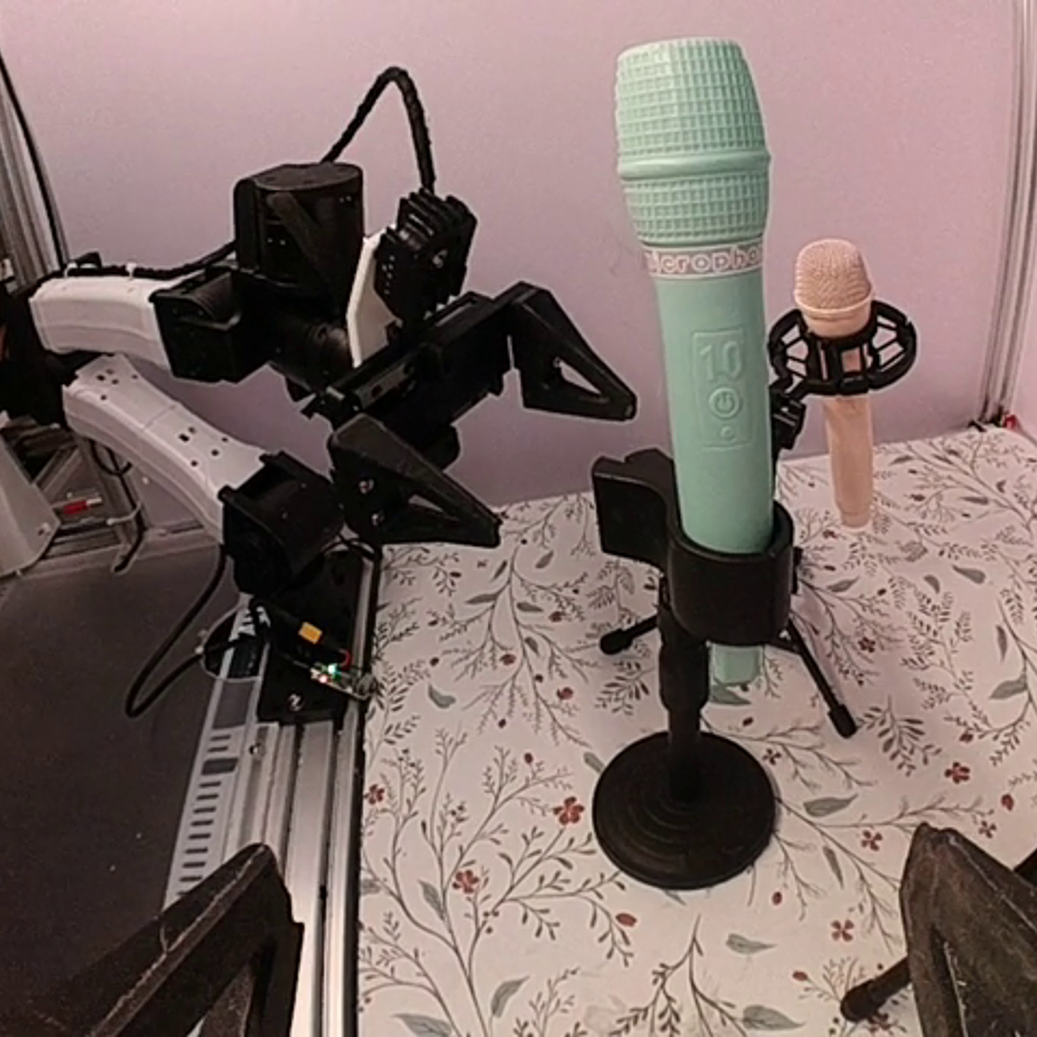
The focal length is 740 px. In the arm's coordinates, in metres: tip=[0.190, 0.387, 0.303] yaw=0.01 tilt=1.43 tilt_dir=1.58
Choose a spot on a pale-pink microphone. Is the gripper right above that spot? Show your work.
Pale-pink microphone: pixel (835, 297)
Spot straight below the gripper: below the image
Error right in the image ~ 0.144 m
Error up in the image ~ 0.355 m
Image right, in the arm's axes = (cos(yaw), sin(yaw)) = (cos(0.01), sin(0.01)) = (1.000, 0.010)
Image up, in the arm's axes = (-sin(yaw), cos(yaw)) = (-0.010, 1.000)
Move = error right * image right + error up * image up = 0.144 * (1.000, 0.010) + 0.355 * (-0.010, 1.000) = (0.140, 0.356) m
New position = tip + move = (0.190, 0.387) + (0.140, 0.356) = (0.330, 0.743) m
Distance to move = sqrt(0.140**2 + 0.356**2) = 0.383 m
Lined up (within 0.02 m)? 0.383 >= 0.02, so no
